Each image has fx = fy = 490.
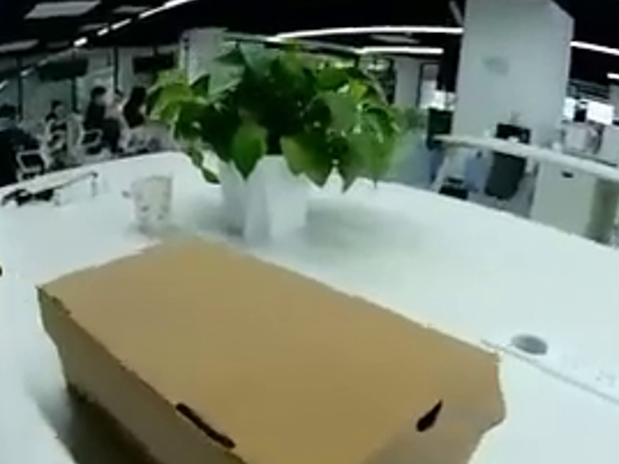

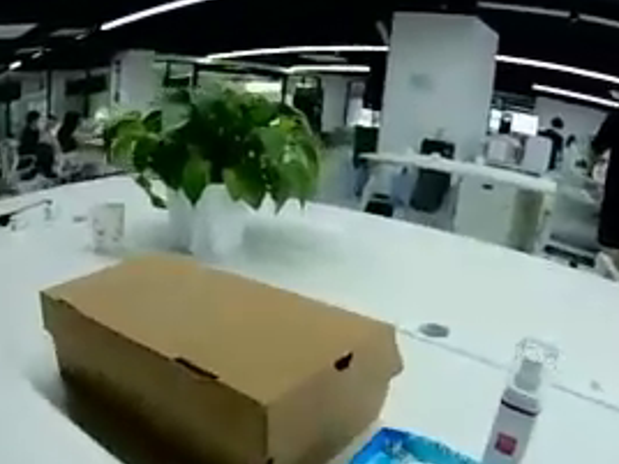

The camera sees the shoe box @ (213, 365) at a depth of 29.6cm.
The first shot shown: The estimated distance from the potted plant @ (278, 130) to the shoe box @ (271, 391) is 50.2cm.
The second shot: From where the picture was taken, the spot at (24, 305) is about 60.9cm away.
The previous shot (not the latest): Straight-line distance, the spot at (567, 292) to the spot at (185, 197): 77.6cm.
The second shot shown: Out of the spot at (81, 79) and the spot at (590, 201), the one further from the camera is the spot at (81, 79).
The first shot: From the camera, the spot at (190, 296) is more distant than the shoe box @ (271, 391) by 9.7cm.
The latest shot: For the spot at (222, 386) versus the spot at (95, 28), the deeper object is the spot at (95, 28).
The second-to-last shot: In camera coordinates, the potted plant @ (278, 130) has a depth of 66.1cm.
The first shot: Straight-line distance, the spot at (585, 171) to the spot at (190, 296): 303.5cm.
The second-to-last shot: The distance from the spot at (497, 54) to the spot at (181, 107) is 556.9cm.
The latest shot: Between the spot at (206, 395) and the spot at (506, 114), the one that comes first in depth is the spot at (206, 395).
